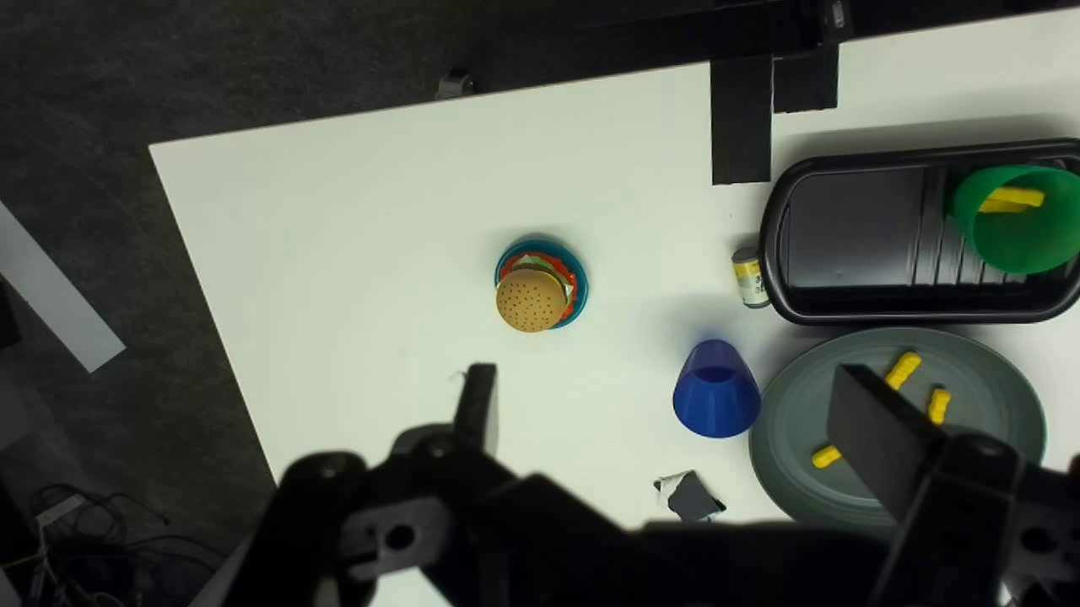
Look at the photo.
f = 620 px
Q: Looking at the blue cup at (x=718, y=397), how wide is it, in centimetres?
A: Roughly 7.8 cm.
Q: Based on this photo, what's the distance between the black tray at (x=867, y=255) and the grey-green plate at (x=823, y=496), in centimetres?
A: About 26.9 cm, straight-line.
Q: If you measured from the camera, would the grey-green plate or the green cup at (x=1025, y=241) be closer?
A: The green cup is in front.
